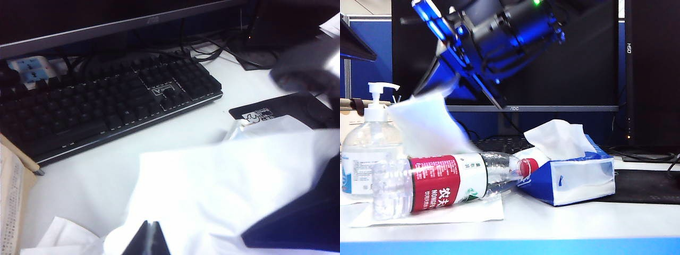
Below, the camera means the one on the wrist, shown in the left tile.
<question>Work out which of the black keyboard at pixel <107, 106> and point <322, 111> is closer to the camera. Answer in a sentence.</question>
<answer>Looking at the black keyboard at pixel <107, 106> and point <322, 111>, the camera sits closer to the black keyboard at pixel <107, 106>.</answer>
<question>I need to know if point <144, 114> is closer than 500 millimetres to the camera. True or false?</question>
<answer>true</answer>
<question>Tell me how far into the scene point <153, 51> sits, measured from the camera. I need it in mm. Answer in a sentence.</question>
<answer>Point <153, 51> appears at a camera distance of 480 millimetres.</answer>
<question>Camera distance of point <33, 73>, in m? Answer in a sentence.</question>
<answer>In this image, the depth of point <33, 73> is roughly 0.412 metres.</answer>
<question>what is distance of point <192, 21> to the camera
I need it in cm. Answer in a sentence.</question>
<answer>In this image, the depth of point <192, 21> is roughly 62.1 centimetres.</answer>
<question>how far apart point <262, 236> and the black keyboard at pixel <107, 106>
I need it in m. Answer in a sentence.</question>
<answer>The straight-line distance between point <262, 236> and the black keyboard at pixel <107, 106> is 0.294 metres.</answer>
